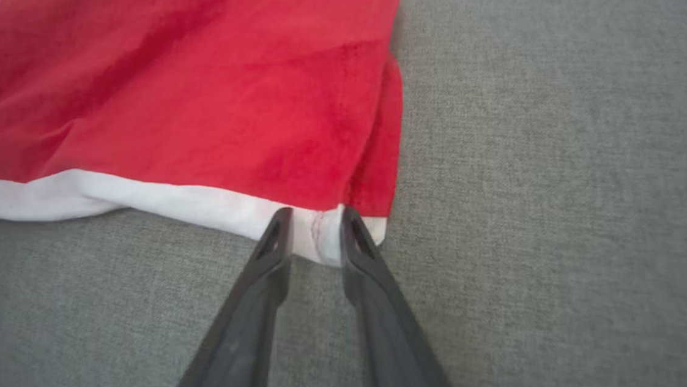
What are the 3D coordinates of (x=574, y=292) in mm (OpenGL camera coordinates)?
(64, -28, -87)

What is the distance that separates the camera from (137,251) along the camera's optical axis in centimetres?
11.7

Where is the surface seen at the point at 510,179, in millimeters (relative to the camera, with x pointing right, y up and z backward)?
(56, 5, -104)

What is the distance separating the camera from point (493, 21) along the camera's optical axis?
0.457ft

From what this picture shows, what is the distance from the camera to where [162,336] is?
10.1cm

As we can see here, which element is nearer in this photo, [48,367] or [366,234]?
[366,234]

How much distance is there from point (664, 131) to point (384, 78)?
99 millimetres

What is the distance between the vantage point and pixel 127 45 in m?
0.145

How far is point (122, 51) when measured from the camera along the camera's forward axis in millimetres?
145

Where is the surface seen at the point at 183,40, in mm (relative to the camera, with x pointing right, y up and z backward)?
(-85, 82, -152)

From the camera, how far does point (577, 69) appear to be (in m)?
0.120

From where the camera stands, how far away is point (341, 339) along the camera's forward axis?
0.300 feet

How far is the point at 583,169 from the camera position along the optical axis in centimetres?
10.1

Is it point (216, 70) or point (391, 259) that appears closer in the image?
point (391, 259)

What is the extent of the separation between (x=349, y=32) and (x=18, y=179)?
0.175m

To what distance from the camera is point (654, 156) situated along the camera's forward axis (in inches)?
3.92

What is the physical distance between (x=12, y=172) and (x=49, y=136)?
0.085ft

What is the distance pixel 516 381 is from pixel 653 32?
0.152 meters

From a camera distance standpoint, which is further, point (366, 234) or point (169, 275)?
point (169, 275)

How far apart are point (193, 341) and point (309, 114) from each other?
90 mm

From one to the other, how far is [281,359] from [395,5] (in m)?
0.136
